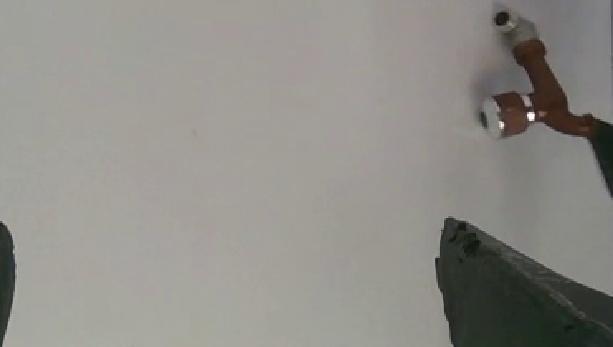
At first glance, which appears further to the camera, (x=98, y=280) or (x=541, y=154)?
(x=541, y=154)

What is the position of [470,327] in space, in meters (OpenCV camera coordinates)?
(0.029, 0.028, 0.132)

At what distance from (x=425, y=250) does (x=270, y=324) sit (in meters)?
0.17

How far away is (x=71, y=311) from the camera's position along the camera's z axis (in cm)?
36.8

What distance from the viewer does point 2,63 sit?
1.119 feet

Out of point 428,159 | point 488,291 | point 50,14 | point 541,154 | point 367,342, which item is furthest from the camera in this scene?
point 541,154

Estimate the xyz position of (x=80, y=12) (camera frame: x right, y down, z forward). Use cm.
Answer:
(-12.3, -8.7, 37.1)

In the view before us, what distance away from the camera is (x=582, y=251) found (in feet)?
2.53

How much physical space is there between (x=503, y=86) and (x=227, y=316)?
1.189 ft

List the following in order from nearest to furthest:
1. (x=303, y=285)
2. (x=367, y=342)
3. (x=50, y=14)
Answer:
(x=50, y=14), (x=303, y=285), (x=367, y=342)

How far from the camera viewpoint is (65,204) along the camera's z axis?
365 millimetres

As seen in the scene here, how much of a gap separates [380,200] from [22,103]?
0.939 ft

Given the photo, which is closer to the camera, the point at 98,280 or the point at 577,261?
the point at 98,280

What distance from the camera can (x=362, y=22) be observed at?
53.3 centimetres

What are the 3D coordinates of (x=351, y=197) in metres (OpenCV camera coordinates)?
(0.031, 0.017, 0.522)

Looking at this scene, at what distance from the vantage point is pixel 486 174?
647 mm

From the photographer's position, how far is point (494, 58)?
65.8 centimetres

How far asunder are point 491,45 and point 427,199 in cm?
16.8

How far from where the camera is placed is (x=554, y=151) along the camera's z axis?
732mm

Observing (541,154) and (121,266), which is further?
(541,154)

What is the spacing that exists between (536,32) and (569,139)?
0.15 m

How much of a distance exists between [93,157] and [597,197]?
1.964 ft

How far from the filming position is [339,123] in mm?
513
